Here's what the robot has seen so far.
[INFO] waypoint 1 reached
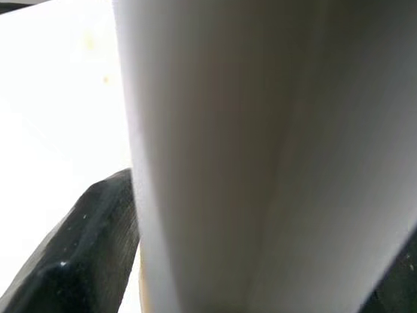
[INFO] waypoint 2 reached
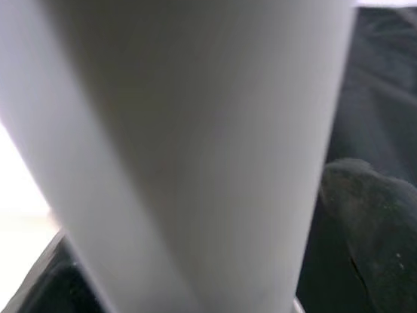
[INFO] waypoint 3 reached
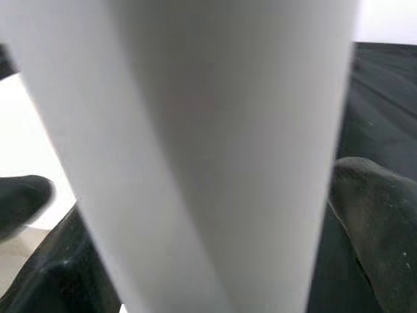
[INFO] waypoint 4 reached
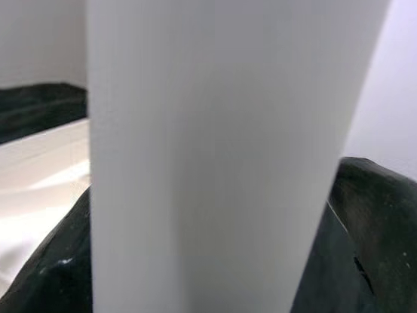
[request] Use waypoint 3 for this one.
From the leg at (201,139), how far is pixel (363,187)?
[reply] 4.4 centimetres.
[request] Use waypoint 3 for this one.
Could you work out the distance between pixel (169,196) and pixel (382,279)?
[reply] 4.9 centimetres.
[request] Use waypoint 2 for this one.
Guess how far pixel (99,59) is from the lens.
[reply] 7.6 centimetres.
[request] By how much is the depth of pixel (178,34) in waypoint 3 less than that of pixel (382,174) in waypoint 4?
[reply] 2.6 centimetres.
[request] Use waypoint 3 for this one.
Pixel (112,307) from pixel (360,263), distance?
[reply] 5.7 centimetres.
